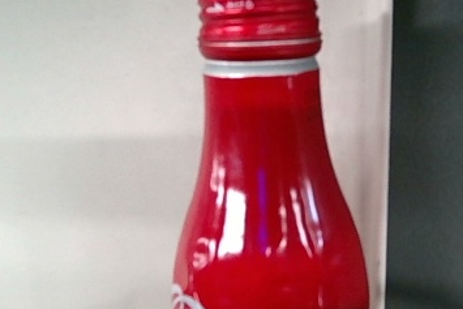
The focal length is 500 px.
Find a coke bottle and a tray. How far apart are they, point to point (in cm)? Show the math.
Coke bottle: at (269, 275), depth: about 11.2 cm
Tray: at (41, 86), depth: about 20.0 cm
Gap in the image plane: about 11.3 cm
Depth gap = 20.0 - 11.2 = 8.8 cm
Total distance = sqrt(gap in the image plane^2 + depth gap^2) = sqrt(11.3^2 + 8.8^2) = 14.3 cm
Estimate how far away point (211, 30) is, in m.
0.111
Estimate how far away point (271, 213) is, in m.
0.113
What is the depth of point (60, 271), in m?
0.209
